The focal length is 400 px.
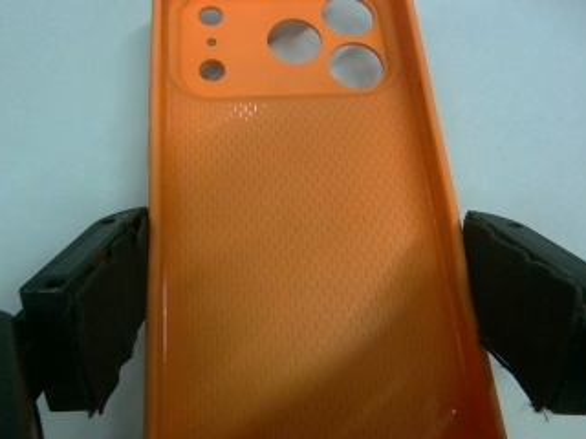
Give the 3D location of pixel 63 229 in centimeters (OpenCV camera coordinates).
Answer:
(-6.6, 0.3, 10.9)

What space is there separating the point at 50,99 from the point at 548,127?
0.161 m

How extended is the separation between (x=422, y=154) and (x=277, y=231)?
0.040 metres

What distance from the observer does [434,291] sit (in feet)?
0.299

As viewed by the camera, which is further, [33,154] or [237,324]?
[33,154]

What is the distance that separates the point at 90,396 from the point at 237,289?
0.036m

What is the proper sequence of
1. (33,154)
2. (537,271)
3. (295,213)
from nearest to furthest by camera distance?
(537,271) < (295,213) < (33,154)

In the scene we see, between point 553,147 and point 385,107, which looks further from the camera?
point 553,147

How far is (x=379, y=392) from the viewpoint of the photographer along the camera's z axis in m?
0.085

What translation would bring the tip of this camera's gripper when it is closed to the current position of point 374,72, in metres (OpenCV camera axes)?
(0.022, -0.052, 0.008)

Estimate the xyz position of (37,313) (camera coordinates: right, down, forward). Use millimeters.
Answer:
(-39, 15, 58)

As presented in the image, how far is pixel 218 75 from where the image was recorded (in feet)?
0.351

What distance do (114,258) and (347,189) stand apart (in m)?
0.055

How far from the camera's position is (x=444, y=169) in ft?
0.307

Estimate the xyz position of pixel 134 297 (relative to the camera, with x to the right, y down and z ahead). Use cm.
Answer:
(-3.3, 1.6, 8.0)

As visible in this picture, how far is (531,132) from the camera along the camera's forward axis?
13.2 cm

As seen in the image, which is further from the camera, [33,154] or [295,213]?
[33,154]

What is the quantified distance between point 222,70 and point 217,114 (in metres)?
0.015

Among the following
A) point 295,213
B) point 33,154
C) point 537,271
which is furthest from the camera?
point 33,154

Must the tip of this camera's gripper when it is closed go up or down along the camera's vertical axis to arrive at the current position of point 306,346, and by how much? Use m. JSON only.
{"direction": "down", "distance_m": 0.020}

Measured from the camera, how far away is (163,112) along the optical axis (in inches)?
3.83

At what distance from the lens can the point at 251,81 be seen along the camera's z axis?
104 mm

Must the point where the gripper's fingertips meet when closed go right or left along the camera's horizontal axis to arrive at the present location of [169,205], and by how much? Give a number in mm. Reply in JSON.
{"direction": "left", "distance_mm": 31}

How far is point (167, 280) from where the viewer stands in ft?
0.287

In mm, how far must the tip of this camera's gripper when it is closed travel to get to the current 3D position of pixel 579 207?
85

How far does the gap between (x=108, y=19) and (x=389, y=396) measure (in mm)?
147

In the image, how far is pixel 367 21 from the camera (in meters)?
0.130
